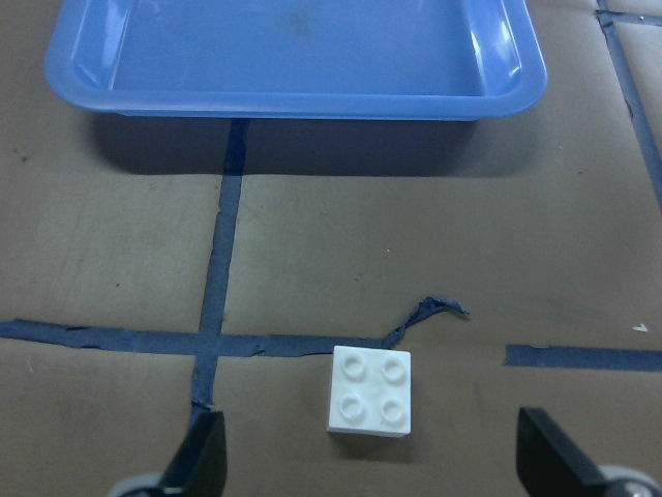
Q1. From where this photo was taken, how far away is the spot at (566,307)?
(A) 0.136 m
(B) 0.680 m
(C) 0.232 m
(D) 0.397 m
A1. C

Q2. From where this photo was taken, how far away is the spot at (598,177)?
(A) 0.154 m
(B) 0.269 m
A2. B

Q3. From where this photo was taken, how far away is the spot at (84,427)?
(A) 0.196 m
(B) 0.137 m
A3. A

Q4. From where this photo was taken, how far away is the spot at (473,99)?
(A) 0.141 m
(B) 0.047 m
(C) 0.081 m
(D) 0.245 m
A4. D

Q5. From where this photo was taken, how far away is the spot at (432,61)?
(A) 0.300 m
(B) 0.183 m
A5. A

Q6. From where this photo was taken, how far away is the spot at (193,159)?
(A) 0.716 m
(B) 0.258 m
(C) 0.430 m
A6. B

